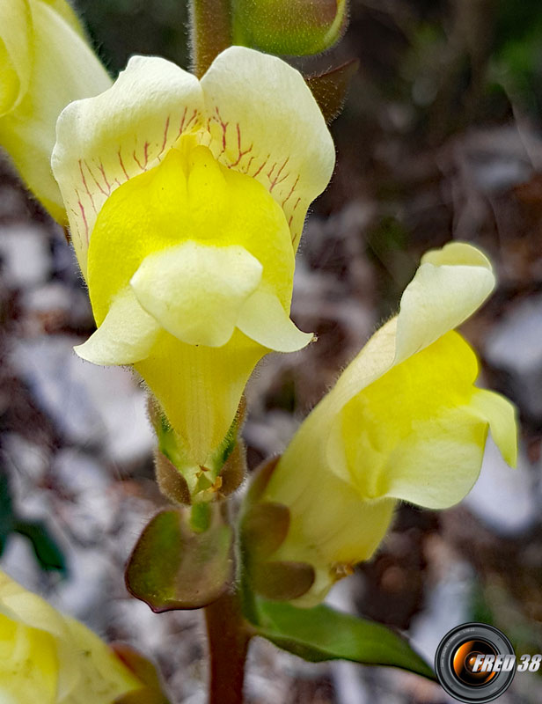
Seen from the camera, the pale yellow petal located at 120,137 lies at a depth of 10.1 centimeters.
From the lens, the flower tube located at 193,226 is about 9.9 centimeters away.
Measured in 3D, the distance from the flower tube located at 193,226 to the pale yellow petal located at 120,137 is 1.0 centimeters.
